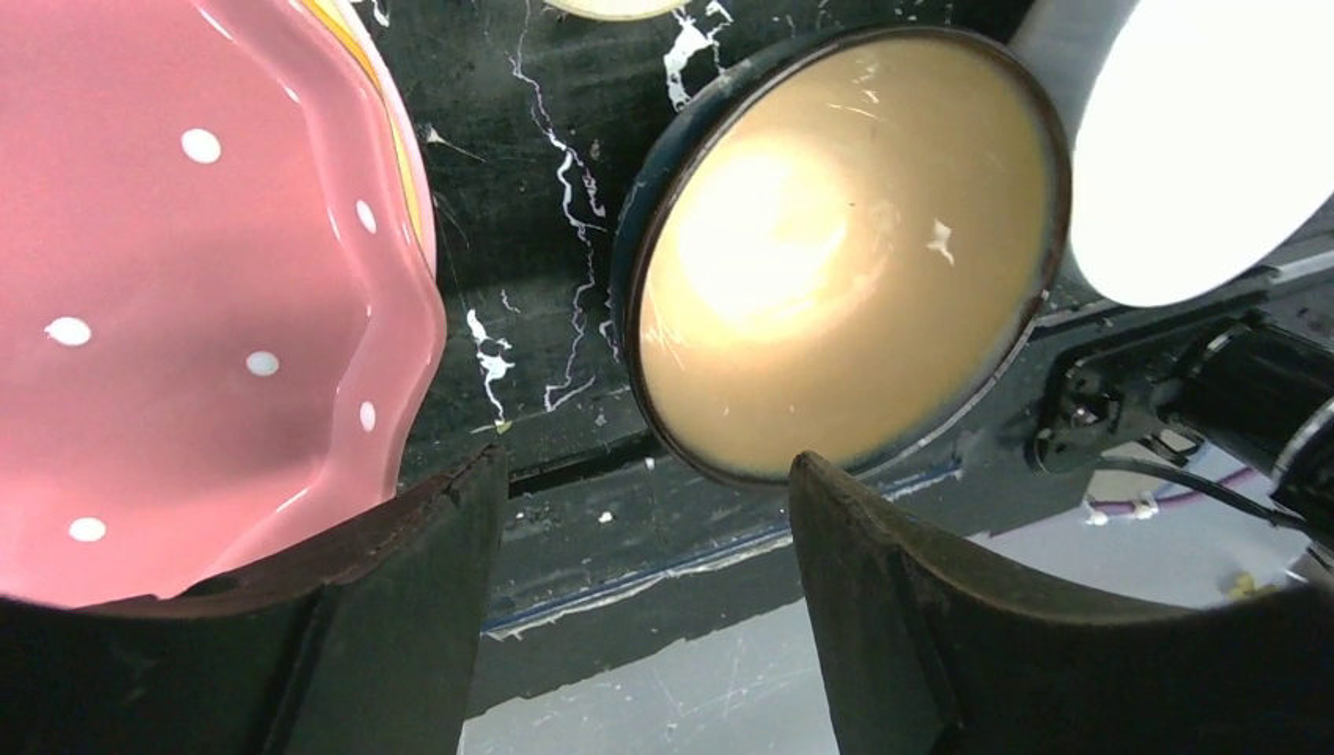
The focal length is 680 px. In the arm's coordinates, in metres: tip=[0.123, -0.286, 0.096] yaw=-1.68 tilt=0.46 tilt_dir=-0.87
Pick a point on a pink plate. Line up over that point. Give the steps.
Pink plate: pixel (224, 315)
Where the gripper would land: (560, 307)
Offset right in the image ≈ -0.080 m
Offset up in the image ≈ 0.032 m
Image right, in the arm's axes = (cos(yaw), sin(yaw)) = (cos(-1.68), sin(-1.68)) = (-0.109, -0.994)
Image up, in the arm's axes = (-sin(yaw), cos(yaw)) = (0.994, -0.109)
Move = offset right * image right + offset up * image up = -0.080 * (-0.109, -0.994) + 0.032 * (0.994, -0.109) = (0.041, 0.076) m
Target = tip + move = (0.123, -0.286) + (0.041, 0.076) = (0.164, -0.210) m
Distance to move = sqrt(0.041^2 + 0.076^2) = 0.086 m
Lined up already (within 0.02 m)? 0.086 >= 0.02, so no
